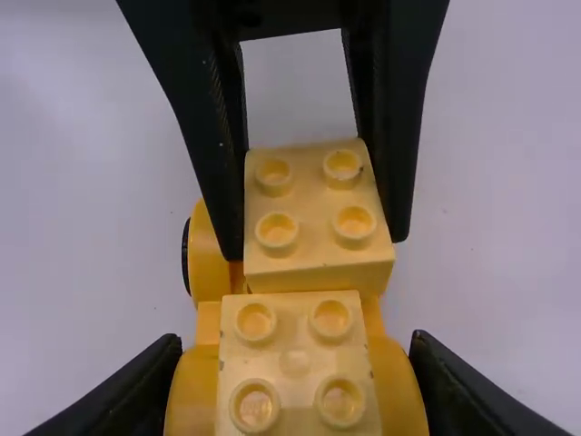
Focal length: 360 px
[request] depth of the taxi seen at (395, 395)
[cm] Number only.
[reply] 7.4
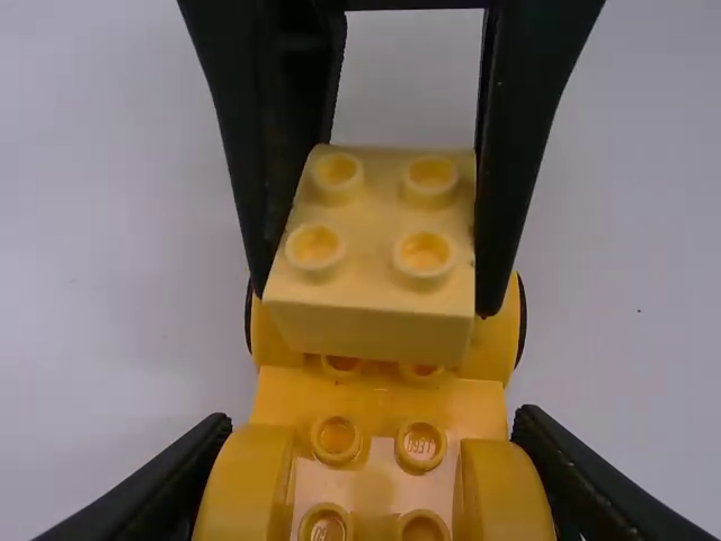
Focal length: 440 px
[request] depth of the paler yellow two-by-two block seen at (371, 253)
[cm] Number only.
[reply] 7.3
